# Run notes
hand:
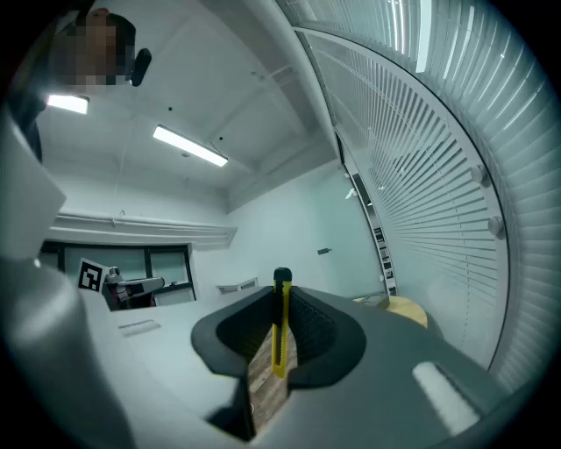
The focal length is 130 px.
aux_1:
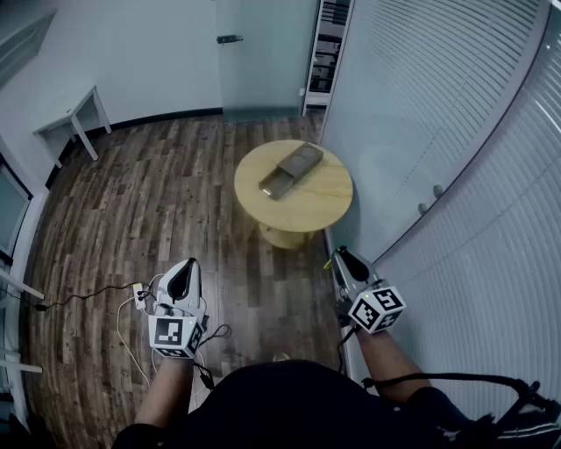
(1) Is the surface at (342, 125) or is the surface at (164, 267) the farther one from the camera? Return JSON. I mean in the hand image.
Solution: {"value": "surface at (164, 267)"}
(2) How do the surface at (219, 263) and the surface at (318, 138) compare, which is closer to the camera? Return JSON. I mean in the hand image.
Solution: {"value": "surface at (318, 138)"}
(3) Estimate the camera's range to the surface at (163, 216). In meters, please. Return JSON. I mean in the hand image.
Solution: {"value_m": 2.13}
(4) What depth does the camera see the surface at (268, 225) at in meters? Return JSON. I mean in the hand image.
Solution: {"value_m": 2.74}
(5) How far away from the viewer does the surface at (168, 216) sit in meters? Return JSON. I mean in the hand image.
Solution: {"value_m": 2.22}
